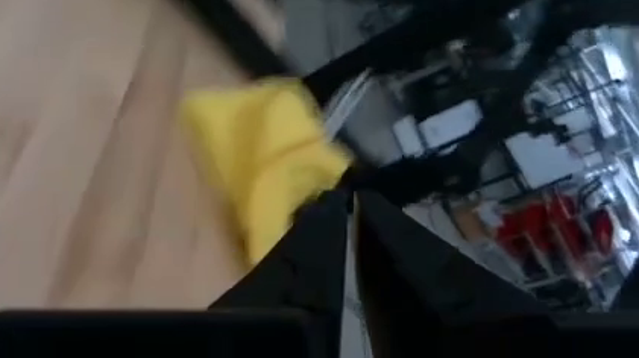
How far must I push the gripper forward so the fingertips line up with the yellow cloth seen at (272, 163) in centimetres? No need to be exact. Return JSON.
Answer:
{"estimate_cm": 27}
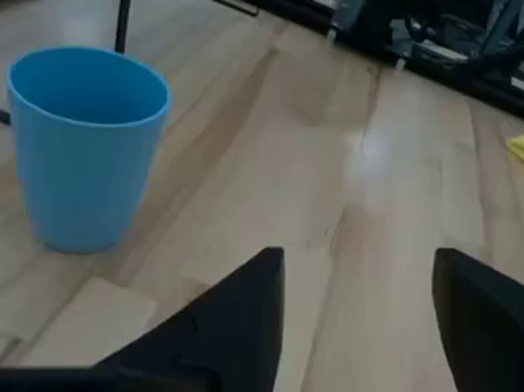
How far must I push the gripper forward so the fingertips line up with the light-blue cup seen at (88, 98) in centimetres? No need to be exact. Return JSON.
Answer:
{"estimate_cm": 20}
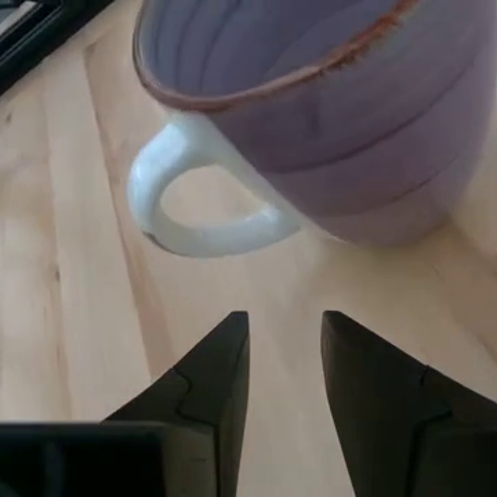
How far must I push the gripper forward so the fingertips line up with the white handle seen at (171, 156) in centimetres? No need to be exact. Return JSON.
Answer:
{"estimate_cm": 2}
